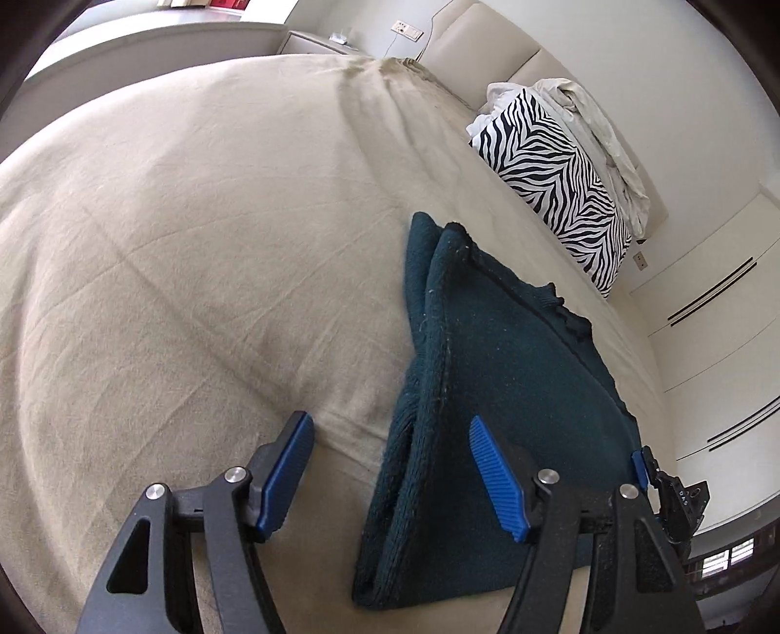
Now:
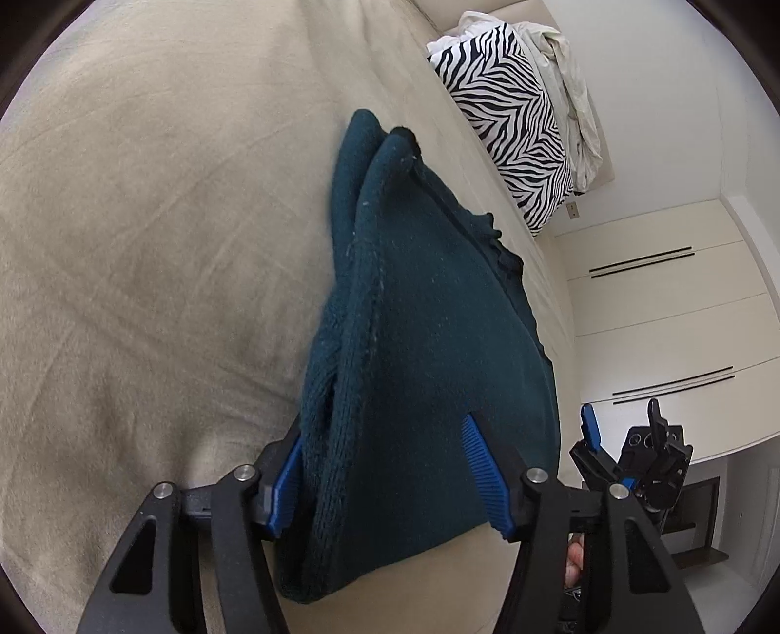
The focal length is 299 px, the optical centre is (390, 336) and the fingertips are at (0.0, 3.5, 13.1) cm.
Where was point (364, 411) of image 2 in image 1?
[437, 443]
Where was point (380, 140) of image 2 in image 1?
[438, 235]
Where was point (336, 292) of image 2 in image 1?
[416, 359]
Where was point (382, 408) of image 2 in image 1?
[461, 452]
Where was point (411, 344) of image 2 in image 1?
[484, 401]
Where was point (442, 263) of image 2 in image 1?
[506, 333]
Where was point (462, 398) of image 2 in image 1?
[534, 447]
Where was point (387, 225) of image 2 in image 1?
[451, 305]
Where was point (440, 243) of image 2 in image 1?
[504, 317]
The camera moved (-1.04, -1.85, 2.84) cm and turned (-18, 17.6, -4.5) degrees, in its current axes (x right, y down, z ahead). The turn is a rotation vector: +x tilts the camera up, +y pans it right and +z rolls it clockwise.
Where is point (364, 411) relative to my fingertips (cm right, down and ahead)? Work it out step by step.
Same point in image 1: (437, 443)
Lens distortion: too large to triangulate
Depth by eye ≈ 11.4 cm
Right of the camera = (x − centre x) × depth / focal length = (364 − 390) × 11.4 / 299 = -1.0 cm
Down from the camera = (y − centre y) × depth / focal length = (411 − 336) × 11.4 / 299 = 2.9 cm
Offset = (right, down, depth) − fingertips = (-1.0, 2.9, 11.4) − (0.0, 3.5, 13.1) = (-1.0, -0.6, -1.7) cm
Would closing now pinch that exact spot? yes
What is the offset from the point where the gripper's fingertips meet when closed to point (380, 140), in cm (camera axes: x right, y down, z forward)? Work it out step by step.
Same point in image 1: (438, 235)
Lens distortion: too large to triangulate
Depth by eye ≈ 14.6 cm
Right of the camera ≈ -0.6 cm
Down from the camera ≈ -11.4 cm
Offset = (right, down, depth) − fingertips = (-0.6, -11.4, 14.6) − (0.0, 3.5, 13.1) = (-0.6, -14.9, 1.5) cm
Would closing now pinch that exact spot? no
